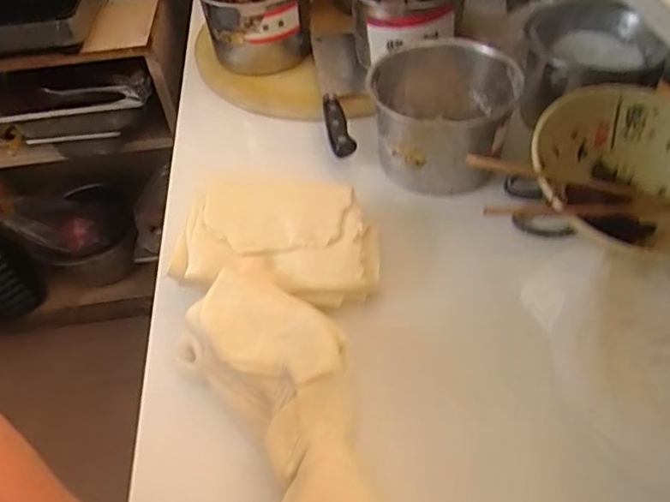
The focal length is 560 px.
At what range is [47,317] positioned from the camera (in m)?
1.347

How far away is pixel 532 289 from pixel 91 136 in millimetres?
785

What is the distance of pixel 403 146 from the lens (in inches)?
22.18

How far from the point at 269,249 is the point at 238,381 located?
12.2 centimetres

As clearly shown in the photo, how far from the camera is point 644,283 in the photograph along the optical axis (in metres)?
0.467

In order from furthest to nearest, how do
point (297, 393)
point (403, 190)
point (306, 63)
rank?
point (306, 63), point (403, 190), point (297, 393)

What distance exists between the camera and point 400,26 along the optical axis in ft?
2.093

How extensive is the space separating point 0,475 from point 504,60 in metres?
0.553

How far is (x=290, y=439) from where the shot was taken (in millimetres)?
407

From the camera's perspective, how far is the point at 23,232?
123.9 cm

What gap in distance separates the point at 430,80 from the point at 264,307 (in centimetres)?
37.7

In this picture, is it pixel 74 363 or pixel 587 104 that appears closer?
pixel 587 104

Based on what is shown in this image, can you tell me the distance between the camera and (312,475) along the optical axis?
0.373m

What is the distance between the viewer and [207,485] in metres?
0.490

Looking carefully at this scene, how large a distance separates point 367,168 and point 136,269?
86.2 centimetres

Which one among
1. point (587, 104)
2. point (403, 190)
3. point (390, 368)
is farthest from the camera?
point (403, 190)

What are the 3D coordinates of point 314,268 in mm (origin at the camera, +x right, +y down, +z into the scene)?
(-19, 16, 497)

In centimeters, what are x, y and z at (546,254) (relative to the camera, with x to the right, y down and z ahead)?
(19.8, 0.4, 52.1)

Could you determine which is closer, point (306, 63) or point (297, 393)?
point (297, 393)

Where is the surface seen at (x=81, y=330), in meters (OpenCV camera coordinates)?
(-0.614, 0.192, 1.349)

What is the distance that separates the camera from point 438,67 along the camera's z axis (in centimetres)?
64.2

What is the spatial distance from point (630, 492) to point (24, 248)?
1.262m

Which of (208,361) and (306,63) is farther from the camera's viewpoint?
(306,63)
